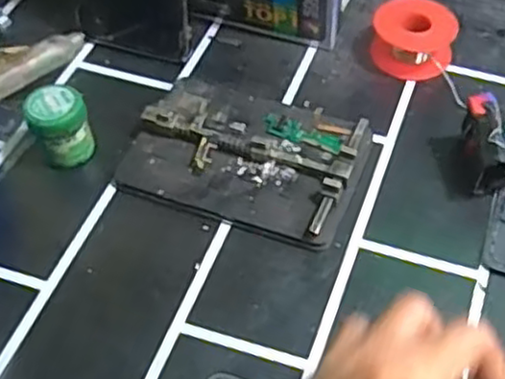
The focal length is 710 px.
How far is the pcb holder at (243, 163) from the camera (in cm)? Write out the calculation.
Edge pixels: (139, 115), (358, 182)
Actual size ≈ 13.2 cm
Apparent size = √((358 − 139)² + (182 − 115)²) = 229 px
Depth = focal length × actual size ÷ apparent size = 710 × 13.2 ÷ 229 = 40.9 cm
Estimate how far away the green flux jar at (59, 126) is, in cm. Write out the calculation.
Edge pixels: (46, 85), (72, 167)
Actual size ≈ 4.9 cm
Apparent size = √((72 − 46)² + (167 − 85)²) = 86 px
Depth = focal length × actual size ÷ apparent size = 710 × 4.9 ÷ 86 = 40.5 cm
